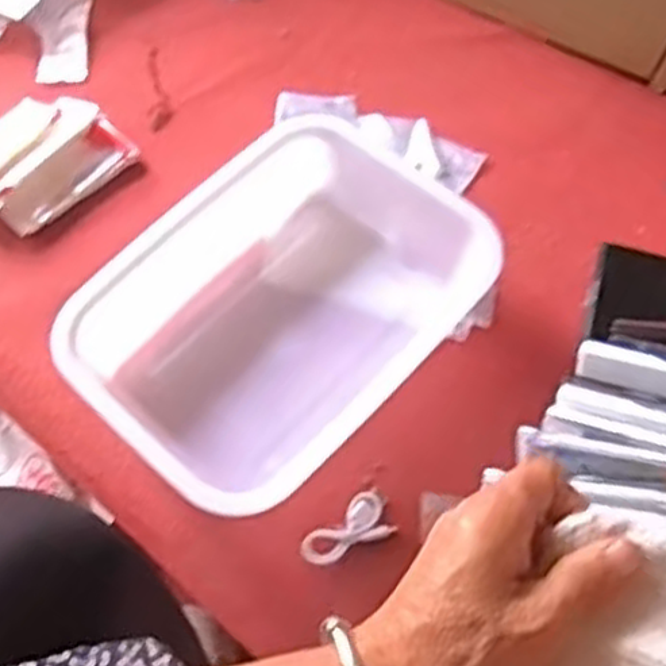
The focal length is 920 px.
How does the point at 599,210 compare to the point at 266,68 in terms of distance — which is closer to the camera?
the point at 599,210

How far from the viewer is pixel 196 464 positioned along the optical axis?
2.141 ft

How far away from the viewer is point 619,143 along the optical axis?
2.626 feet

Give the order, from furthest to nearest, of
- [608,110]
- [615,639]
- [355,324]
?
[608,110], [355,324], [615,639]

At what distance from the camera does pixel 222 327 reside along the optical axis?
2.352ft

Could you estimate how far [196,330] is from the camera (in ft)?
2.343

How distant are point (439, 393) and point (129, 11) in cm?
49.2

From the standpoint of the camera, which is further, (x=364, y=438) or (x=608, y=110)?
(x=608, y=110)

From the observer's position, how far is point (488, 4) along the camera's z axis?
0.876 m

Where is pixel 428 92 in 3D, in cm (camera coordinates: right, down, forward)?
(8.7, -22.1, 84.4)

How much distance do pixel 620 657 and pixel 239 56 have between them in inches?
26.33

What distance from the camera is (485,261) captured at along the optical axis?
26.04 inches

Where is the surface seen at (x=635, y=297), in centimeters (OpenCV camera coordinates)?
(23.0, -2.8, 71.8)

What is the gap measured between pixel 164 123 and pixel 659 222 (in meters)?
0.430

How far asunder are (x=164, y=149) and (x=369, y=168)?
7.59 inches

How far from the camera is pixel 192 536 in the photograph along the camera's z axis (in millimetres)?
649

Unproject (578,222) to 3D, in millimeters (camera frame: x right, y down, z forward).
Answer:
(197, -90, 753)

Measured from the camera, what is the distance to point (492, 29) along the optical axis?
88.0 centimetres

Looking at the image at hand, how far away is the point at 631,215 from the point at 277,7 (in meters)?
0.393

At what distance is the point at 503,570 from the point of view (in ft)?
1.134

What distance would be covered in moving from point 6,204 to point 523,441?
0.457m

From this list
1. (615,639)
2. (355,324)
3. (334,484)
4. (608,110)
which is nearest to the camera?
(615,639)
